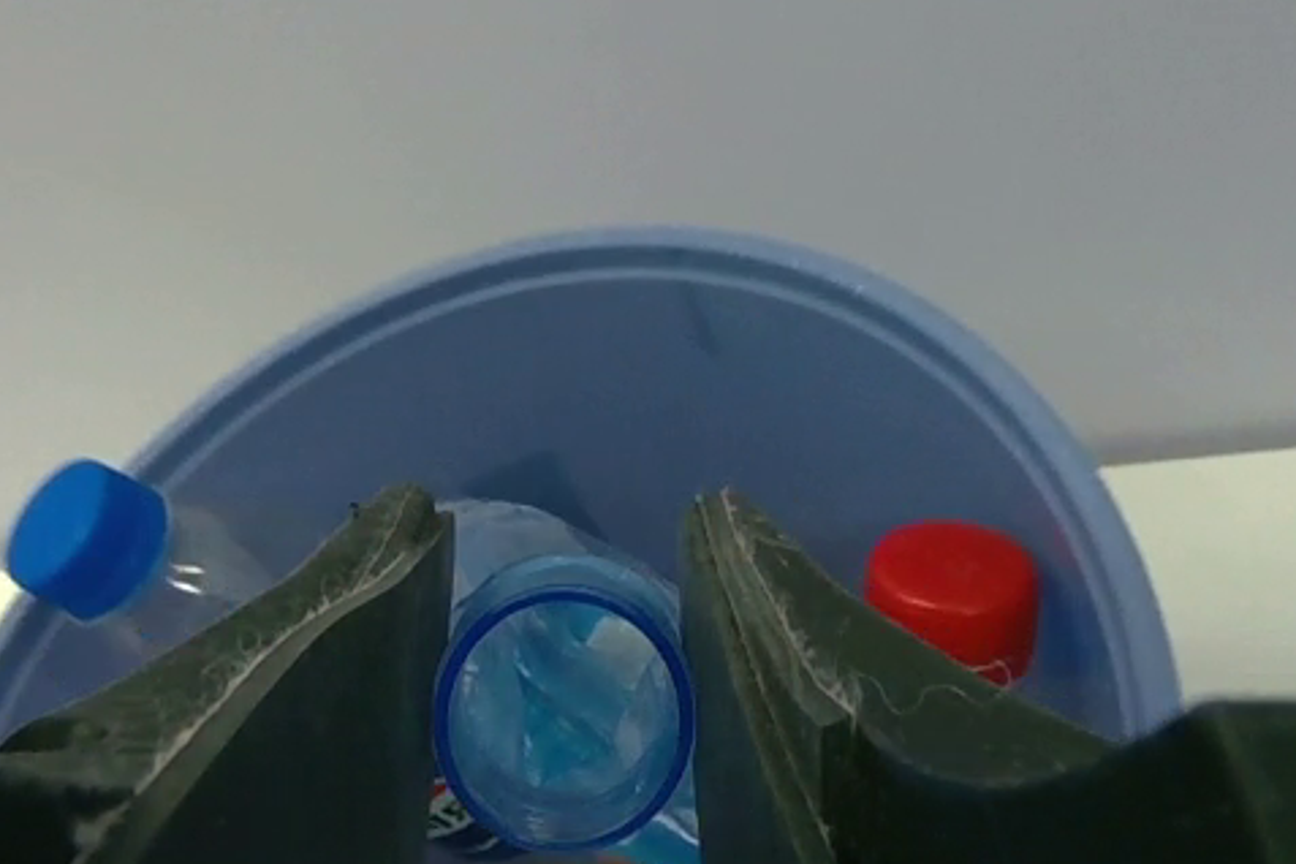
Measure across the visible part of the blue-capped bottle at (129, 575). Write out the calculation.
Actual size ≈ 2.9 cm
Endpoints: (101, 625), (172, 503)
Size in the image = √((172 - 101)² + (625 - 503)²) = 141 px
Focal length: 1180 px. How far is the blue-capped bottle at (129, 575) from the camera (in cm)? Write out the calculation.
Distance = focal length · actual size / size in the image = 1180 · 2.9 / 141 = 24.3 cm
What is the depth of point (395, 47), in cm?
38.6
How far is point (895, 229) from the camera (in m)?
0.419
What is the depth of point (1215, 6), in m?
0.334
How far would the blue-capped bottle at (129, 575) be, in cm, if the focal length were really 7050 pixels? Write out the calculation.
Distance = focal length · actual size / size in the image = 7050 · 2.9 / 141 = 145.0 cm
